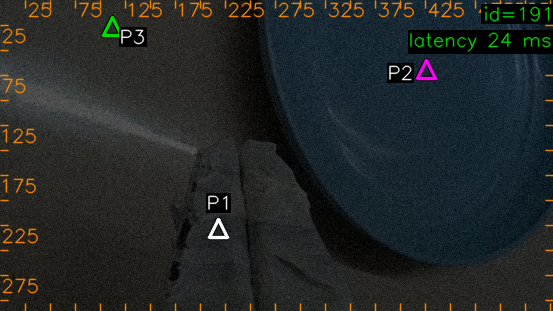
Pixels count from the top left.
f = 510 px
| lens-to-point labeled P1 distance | 100 millimetres. |
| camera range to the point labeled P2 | 262 millimetres. |
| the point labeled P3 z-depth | 183 millimetres. |
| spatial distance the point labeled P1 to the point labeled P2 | 190 millimetres. |
